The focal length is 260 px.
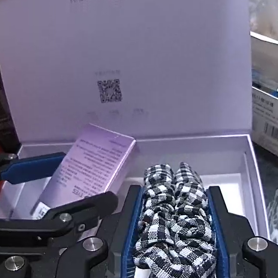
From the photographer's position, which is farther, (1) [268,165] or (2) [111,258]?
(1) [268,165]

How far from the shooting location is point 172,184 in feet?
0.402

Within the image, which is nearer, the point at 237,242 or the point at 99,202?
the point at 237,242

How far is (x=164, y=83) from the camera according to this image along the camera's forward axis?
0.197 meters

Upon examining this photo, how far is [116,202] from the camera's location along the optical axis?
0.177 metres

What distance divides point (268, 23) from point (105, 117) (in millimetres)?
196

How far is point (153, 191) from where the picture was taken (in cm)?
11.6

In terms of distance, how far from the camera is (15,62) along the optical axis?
0.216 m

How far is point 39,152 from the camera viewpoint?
0.256 metres

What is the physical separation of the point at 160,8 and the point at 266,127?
0.149 meters

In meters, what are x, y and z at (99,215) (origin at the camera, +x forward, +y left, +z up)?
(0.168, 0.026, -0.050)

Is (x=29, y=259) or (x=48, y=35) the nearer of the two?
(x=29, y=259)

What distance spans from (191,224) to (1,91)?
0.801ft

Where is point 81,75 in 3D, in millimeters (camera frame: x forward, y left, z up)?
(208, 47, 51)

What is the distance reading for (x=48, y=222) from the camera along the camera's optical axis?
0.425ft

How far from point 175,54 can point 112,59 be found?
0.048m

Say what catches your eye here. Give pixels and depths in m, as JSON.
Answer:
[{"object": "tray", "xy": [255, 174], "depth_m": 0.180}, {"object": "black-and-white checked scrunchie", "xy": [173, 196], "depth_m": 0.113}]

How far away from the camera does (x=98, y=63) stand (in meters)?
0.200
